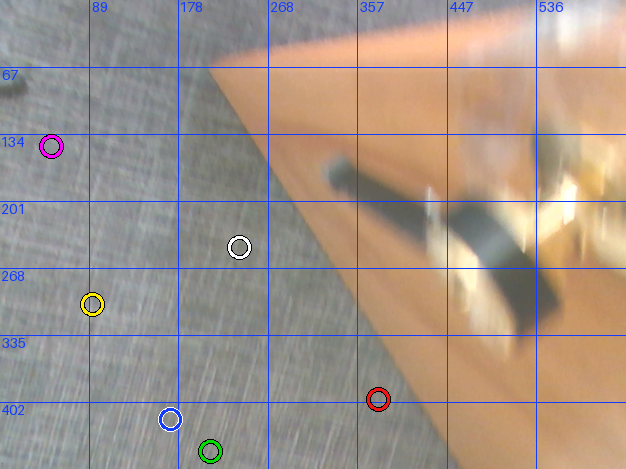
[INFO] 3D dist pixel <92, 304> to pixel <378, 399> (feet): 1.6
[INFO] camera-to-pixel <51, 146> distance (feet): 3.7
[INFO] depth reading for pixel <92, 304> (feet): 3.9
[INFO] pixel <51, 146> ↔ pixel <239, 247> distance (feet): 1.0
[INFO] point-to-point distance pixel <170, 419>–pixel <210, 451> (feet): 0.3
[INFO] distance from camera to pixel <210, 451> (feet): 4.2
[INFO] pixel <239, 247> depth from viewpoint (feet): 4.0
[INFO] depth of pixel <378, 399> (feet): 4.3
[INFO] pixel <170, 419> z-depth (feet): 4.1
